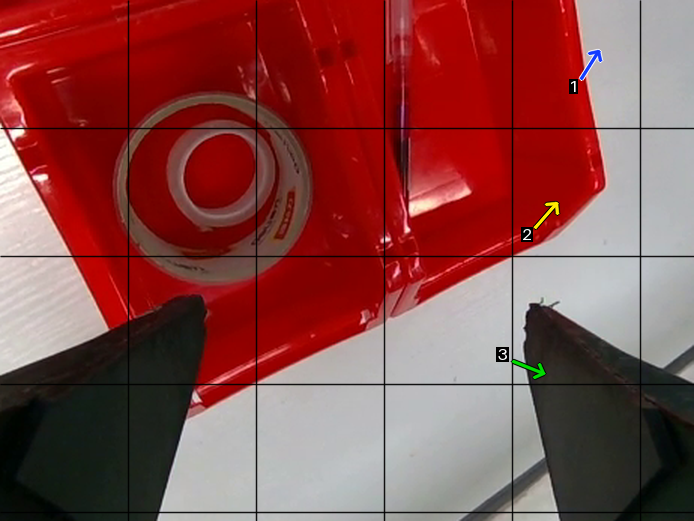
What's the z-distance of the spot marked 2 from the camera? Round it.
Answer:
About 33 cm.
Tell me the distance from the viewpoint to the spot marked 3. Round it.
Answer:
About 13 cm.
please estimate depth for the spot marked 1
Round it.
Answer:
About 37 cm.
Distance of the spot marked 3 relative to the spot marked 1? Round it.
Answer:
About 31 cm.
